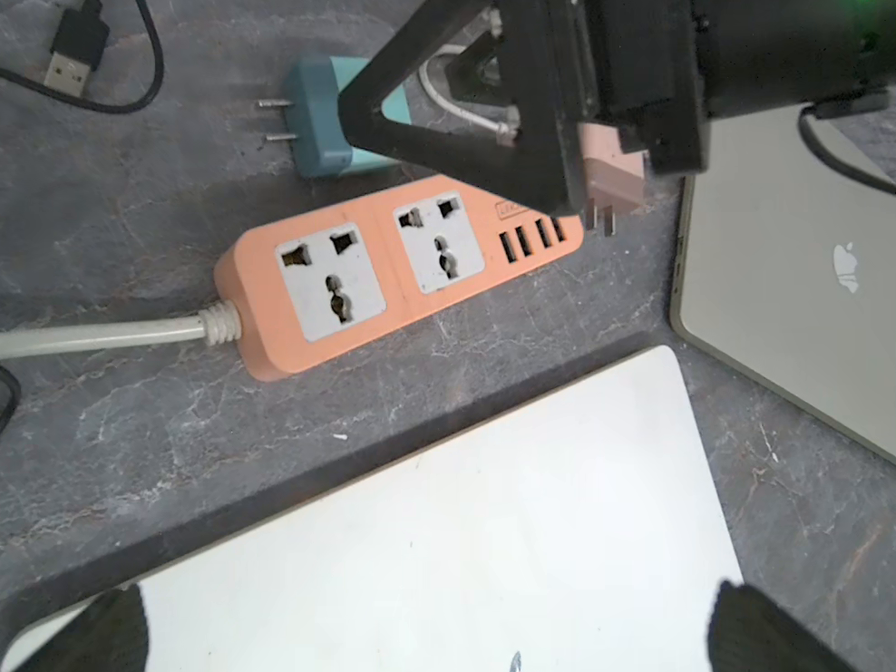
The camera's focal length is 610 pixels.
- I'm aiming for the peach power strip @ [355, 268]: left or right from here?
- left
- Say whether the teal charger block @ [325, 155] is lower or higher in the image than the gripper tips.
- higher
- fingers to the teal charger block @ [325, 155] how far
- 169 millimetres
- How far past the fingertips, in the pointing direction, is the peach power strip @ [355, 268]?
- 135 millimetres
